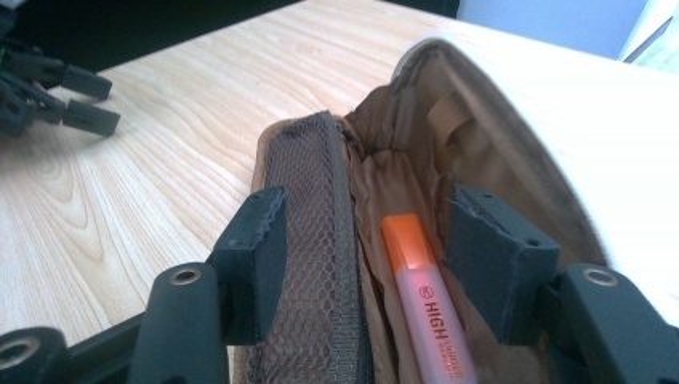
Prompt: between the spot at pixel column 372, row 252 and the spot at pixel column 176, row 84 which is further from camera
Response: The spot at pixel column 176, row 84.

Prompt: between the spot at pixel column 184, row 138 and the spot at pixel column 132, row 61 which is further from camera
Response: The spot at pixel column 132, row 61.

Prompt: between the spot at pixel column 71, row 125 and the spot at pixel column 37, row 39 which is further from camera
Response: The spot at pixel column 37, row 39.

